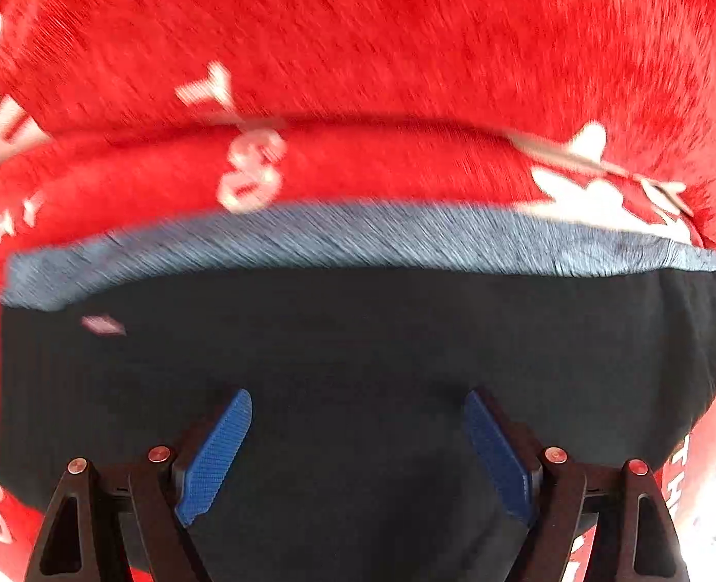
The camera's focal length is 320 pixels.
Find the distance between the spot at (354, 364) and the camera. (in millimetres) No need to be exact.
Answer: 138
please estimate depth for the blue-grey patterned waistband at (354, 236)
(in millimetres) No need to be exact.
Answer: 153
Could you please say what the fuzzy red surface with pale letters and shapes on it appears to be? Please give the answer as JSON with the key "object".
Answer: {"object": "a soft, plush-looking red fabric, such as a blanket or cover"}
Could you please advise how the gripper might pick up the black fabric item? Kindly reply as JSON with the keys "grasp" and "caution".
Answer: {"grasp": "Pinch a fold of the fabric between the two fingers, for example near its upper edge, and lift slowly.", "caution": "Avoid catching the red material underneath along with it."}
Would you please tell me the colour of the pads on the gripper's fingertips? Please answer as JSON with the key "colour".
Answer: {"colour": "blue"}
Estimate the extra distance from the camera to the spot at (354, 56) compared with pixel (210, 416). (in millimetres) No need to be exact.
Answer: 38
